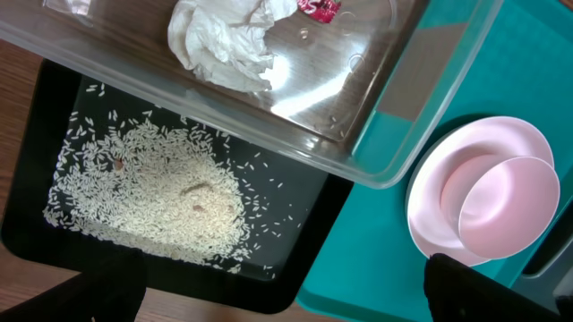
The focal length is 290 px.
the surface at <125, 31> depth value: 246mm.
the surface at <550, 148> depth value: 330mm.
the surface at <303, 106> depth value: 291mm.
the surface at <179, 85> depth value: 259mm.
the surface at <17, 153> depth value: 259mm.
